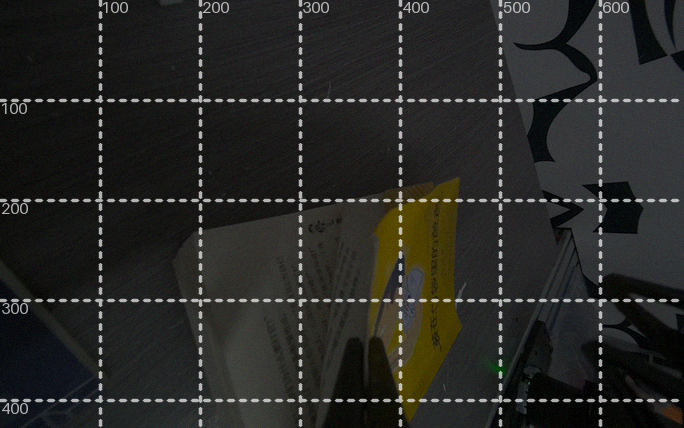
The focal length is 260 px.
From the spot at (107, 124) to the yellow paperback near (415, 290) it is 19.1 cm.
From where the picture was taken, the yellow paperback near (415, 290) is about 16.8 cm away.
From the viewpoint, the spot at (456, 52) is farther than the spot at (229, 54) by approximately 13.4 cm.
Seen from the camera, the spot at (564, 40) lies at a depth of 35.7 cm.
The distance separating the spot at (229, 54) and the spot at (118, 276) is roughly 13.5 cm.
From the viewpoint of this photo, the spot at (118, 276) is 14.1 cm away.
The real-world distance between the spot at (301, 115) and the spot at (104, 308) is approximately 15.2 cm.
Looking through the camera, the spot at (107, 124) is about 14.0 cm away.
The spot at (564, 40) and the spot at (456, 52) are 20.8 cm apart.
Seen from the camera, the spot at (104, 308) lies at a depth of 13.8 cm.
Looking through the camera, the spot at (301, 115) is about 19.5 cm away.
